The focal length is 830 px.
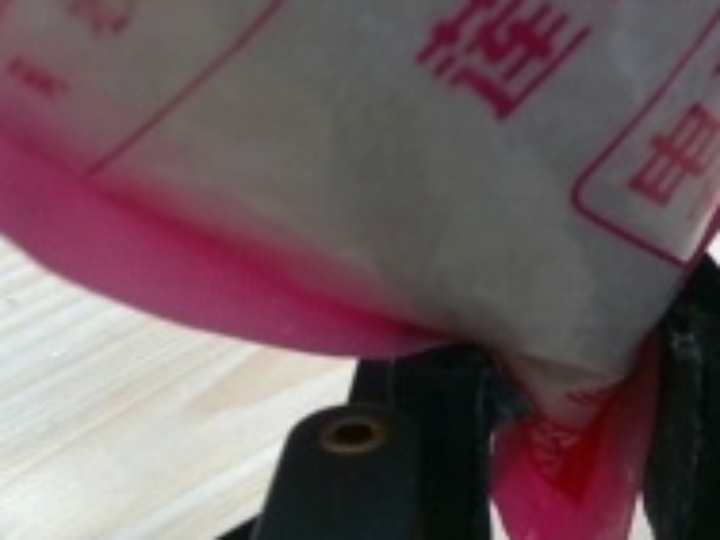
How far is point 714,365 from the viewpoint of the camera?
0.071 meters

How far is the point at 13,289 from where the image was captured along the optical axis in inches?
9.54

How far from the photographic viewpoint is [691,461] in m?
0.074

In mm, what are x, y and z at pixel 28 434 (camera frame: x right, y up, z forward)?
(-72, -36, 199)

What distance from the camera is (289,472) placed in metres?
0.068

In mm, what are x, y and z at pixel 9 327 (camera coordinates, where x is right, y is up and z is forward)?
(-88, -14, 230)

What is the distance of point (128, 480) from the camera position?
0.185m

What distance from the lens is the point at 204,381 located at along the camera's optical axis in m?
0.208

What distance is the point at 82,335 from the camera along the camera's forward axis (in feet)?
0.737

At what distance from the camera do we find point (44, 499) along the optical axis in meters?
0.184

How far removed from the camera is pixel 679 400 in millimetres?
76
